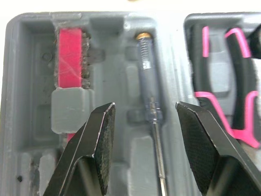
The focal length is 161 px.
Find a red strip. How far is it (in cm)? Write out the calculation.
Location: (69, 53)
Edge pixels: (58, 57), (81, 58)
Size in the image = √((81 - 58)² + (58 - 57)²) = 23 px
Physical size ≈ 1.7 cm
Depth = focal length × physical size / size in the image = 161 × 1.7 / 23 = 11.9 cm
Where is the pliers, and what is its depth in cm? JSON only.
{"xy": [242, 85], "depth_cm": 12.5}
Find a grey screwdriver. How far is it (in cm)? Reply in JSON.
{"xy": [147, 82], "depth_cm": 12.6}
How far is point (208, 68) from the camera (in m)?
0.129
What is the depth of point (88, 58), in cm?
13.2
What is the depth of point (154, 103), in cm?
12.2
